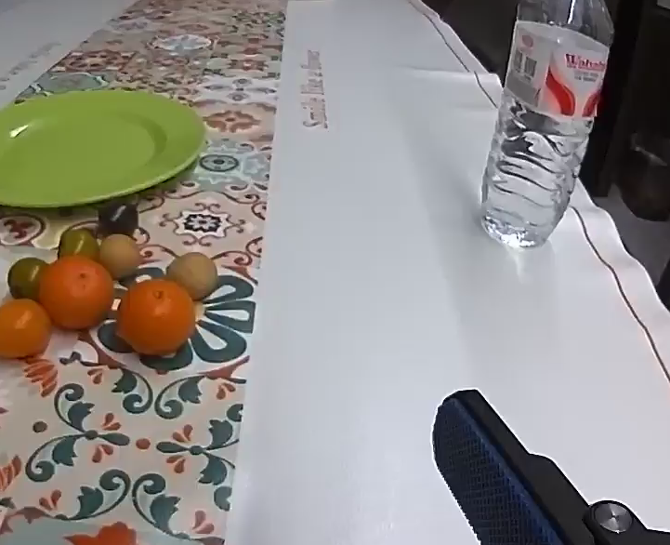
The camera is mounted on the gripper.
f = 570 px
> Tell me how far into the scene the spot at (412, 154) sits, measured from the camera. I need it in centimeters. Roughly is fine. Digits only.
52
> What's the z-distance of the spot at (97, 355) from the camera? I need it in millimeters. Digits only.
281
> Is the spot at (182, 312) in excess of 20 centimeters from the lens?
yes
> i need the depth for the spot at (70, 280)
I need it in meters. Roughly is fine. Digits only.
0.28
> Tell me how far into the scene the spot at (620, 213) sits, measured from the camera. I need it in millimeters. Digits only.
2090
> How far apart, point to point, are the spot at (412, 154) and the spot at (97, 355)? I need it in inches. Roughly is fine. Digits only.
14
